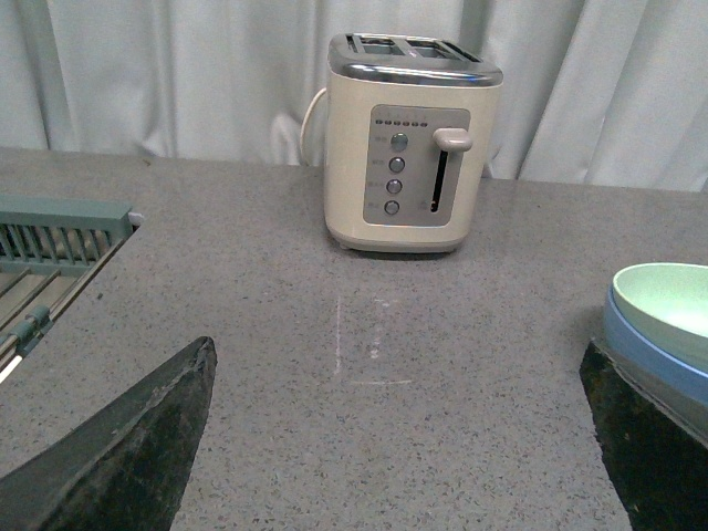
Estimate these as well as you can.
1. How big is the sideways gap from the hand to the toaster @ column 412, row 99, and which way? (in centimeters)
right by 4.0 cm
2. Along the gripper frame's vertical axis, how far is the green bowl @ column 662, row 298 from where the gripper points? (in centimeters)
down by 14.1 cm
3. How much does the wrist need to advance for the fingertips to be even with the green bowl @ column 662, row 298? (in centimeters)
23.6 cm
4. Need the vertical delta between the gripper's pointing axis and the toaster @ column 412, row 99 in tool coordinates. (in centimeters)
up by 0.7 cm
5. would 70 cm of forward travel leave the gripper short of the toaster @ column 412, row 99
no
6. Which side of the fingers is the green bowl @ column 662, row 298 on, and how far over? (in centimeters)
right by 25.6 cm
